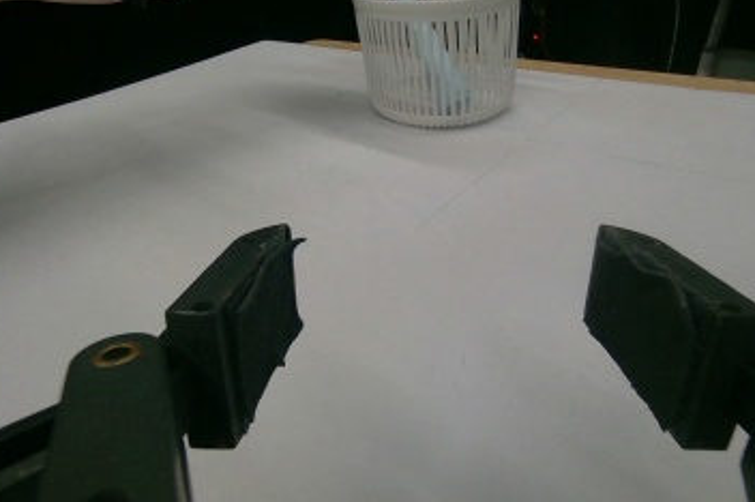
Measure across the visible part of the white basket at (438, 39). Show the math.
Real size ≈ 11.8 cm
Opposite edges: (363, 56), (515, 56)
Size in the image = 515 - 363 = 152 px
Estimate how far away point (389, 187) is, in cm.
30.0
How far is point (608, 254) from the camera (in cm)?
9.2
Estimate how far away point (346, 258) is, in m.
0.245
